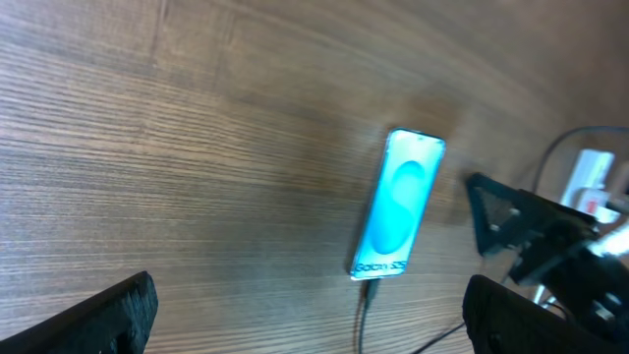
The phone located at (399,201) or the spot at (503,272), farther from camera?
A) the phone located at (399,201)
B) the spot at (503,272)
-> B
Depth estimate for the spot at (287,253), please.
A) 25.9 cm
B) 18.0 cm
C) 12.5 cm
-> A
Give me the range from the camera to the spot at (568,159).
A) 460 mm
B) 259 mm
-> A
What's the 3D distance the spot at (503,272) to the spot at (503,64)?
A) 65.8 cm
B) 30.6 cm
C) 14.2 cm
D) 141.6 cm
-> B
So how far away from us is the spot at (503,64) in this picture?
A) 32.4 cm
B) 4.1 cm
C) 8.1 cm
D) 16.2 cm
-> A
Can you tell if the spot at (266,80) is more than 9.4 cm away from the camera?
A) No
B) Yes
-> B
